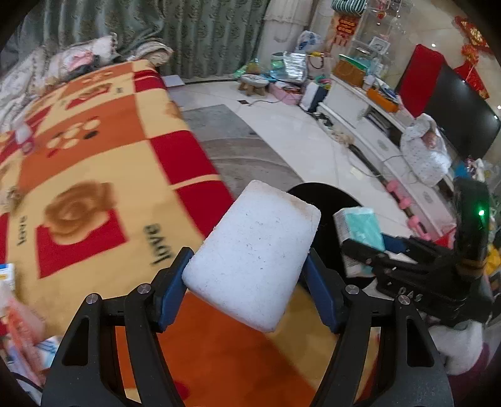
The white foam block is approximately 2.1in in width.
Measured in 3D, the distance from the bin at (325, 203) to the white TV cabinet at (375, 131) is 51.7in.
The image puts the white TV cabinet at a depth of 46.3in.
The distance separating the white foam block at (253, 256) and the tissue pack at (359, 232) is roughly 5.2in.
